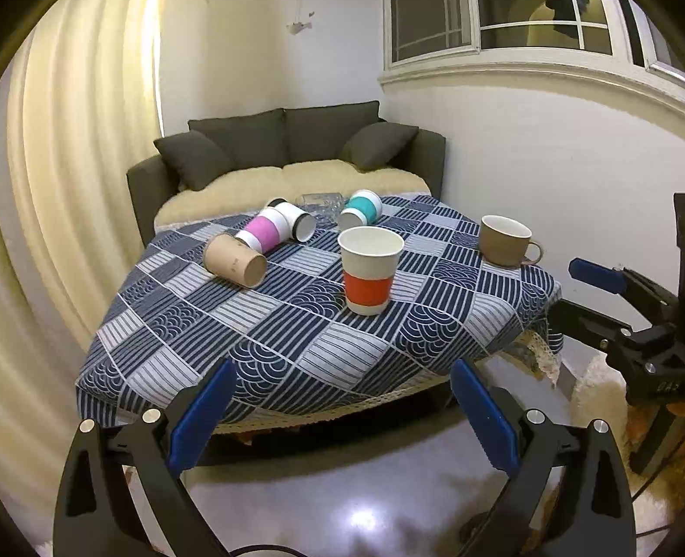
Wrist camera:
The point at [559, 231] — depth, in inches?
23.3 inches
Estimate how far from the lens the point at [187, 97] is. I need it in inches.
44.1 inches
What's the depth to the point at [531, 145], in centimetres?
60.6 centimetres
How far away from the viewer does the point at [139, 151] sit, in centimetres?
103.7 centimetres
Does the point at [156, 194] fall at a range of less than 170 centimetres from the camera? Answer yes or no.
yes
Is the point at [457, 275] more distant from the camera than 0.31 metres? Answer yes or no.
yes
